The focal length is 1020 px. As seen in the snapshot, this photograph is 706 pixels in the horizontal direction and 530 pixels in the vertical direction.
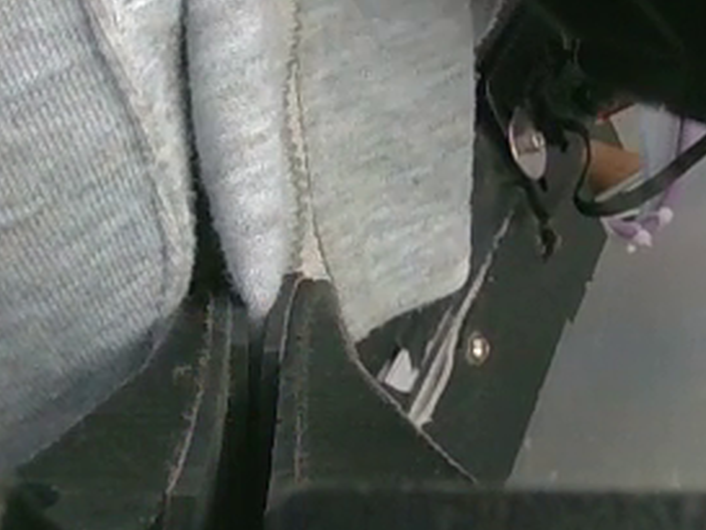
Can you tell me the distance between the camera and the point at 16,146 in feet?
0.359

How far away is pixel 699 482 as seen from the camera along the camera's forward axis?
54.0 cm

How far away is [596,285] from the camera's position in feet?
1.557

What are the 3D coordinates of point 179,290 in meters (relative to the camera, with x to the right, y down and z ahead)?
(-0.021, 0.003, 0.123)

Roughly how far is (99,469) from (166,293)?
0.043 meters

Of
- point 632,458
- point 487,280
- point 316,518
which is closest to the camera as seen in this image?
point 316,518

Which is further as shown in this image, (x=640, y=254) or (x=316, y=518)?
(x=640, y=254)

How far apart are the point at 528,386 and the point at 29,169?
320 mm

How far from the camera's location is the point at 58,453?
0.278ft

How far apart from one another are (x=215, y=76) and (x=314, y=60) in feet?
0.071

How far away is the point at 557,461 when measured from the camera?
1.370 feet

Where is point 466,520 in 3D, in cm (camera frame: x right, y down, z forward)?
(0.4, 0.9, 3.5)

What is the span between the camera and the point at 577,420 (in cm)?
43.8

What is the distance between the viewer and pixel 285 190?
0.130 m

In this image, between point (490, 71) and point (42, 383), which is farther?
point (490, 71)

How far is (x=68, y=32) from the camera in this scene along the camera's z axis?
0.108m

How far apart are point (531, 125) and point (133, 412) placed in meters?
0.358

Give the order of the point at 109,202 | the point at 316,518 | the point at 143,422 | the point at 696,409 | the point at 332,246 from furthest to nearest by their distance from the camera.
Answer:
the point at 696,409 > the point at 332,246 > the point at 109,202 > the point at 143,422 > the point at 316,518

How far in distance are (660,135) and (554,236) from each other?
0.184 metres

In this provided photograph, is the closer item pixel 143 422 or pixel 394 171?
pixel 143 422

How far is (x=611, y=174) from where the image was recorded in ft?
1.638

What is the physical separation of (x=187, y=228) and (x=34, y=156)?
2.0 centimetres

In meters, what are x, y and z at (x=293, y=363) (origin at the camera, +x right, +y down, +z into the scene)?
(-0.006, 0.010, 0.108)
